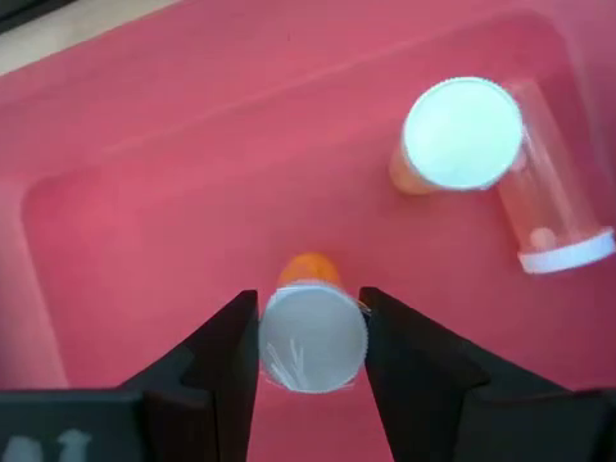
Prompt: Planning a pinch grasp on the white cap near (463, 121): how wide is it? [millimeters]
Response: 26 mm

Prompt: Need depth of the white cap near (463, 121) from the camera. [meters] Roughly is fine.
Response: 0.10 m

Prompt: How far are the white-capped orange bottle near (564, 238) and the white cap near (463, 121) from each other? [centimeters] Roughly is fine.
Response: 7 cm

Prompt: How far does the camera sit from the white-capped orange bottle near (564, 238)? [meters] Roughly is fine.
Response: 0.14 m

